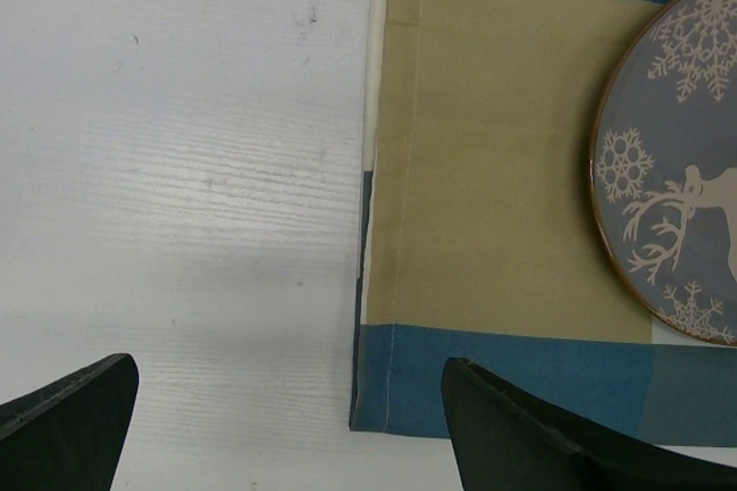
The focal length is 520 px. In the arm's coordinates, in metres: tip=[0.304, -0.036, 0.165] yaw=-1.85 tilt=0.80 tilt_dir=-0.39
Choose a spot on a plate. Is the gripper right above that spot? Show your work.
Plate: pixel (664, 134)
Where the gripper would land: (269, 314)
Error right in the image: about 0.226 m
Error up in the image: about 0.103 m
Image right, in the arm's axes = (cos(yaw), sin(yaw)) = (cos(-1.85), sin(-1.85)) = (-0.276, -0.961)
Image up, in the arm's axes = (-sin(yaw), cos(yaw)) = (0.961, -0.276)
Move = error right * image right + error up * image up = 0.226 * (-0.276, -0.961) + 0.103 * (0.961, -0.276) = (0.037, -0.246) m
Target = tip + move = (0.304, -0.036) + (0.037, -0.246) = (0.341, -0.282) m
Length of the move = sqrt(0.037^2 + (-0.246)^2) = 0.249 m
Lined up (within 0.02 m)? 0.249 >= 0.02, so no
